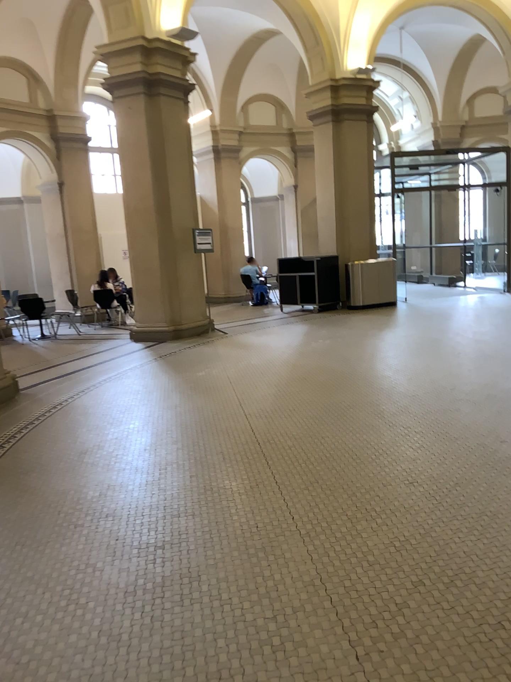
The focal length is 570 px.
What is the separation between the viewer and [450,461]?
354 centimetres

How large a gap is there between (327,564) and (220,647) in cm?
65

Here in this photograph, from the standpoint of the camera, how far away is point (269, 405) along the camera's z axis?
4.98m

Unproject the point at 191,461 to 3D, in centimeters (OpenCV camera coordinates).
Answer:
(-44, 83, 384)

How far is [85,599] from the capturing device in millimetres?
2369

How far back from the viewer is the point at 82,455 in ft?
13.4

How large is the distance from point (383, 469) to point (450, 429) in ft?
3.01

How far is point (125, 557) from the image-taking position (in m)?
2.68

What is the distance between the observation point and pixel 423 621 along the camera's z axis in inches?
82.4

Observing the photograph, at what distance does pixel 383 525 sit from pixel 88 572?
142cm

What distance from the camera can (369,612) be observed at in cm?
215

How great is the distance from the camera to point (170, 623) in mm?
2178

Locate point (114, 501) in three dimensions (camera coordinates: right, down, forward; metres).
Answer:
(-0.83, 0.94, 3.31)

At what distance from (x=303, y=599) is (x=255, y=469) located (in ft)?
4.59

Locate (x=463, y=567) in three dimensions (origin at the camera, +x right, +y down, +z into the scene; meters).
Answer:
(0.88, 0.97, 2.40)

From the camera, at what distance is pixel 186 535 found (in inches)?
112
